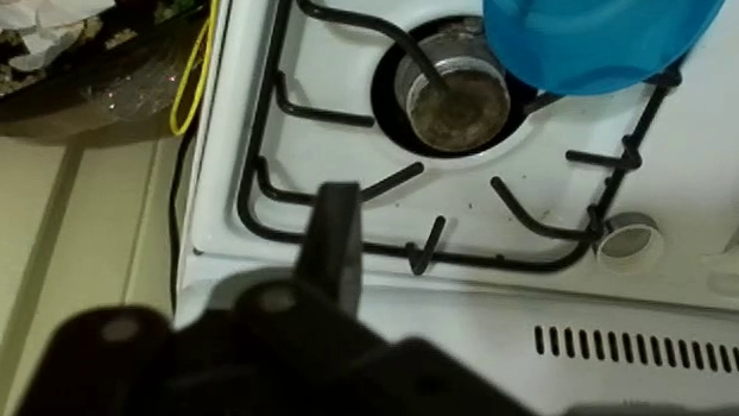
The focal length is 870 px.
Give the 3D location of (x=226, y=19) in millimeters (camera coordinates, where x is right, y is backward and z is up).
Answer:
(-76, -466, 101)

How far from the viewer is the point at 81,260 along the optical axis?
66.5 centimetres

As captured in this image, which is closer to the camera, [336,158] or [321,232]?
[321,232]

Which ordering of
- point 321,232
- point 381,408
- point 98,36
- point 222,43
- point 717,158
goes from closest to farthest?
1. point 381,408
2. point 321,232
3. point 222,43
4. point 717,158
5. point 98,36

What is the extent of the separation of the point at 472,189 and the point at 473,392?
47.2 centimetres

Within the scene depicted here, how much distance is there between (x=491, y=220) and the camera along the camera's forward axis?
574mm

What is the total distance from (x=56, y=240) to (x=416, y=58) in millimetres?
347

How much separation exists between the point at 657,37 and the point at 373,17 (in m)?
0.151

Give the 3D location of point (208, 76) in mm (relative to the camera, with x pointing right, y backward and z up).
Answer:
(-91, -497, 75)

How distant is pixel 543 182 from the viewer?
0.556 meters

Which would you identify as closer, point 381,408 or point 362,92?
point 381,408

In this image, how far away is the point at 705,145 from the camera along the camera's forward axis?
1.722 ft

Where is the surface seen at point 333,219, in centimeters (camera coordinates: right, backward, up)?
(-0.6, -14.2, -0.2)

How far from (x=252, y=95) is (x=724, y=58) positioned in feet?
0.882

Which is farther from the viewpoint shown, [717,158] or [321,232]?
[717,158]

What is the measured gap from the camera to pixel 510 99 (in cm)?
50.6

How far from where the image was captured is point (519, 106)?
1.674 feet

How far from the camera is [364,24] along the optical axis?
1.536ft

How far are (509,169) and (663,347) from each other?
171 millimetres

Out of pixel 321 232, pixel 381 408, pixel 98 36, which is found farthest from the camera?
pixel 98 36

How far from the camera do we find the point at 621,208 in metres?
0.556

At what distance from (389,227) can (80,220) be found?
26.7cm

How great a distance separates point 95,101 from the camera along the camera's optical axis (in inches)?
25.59
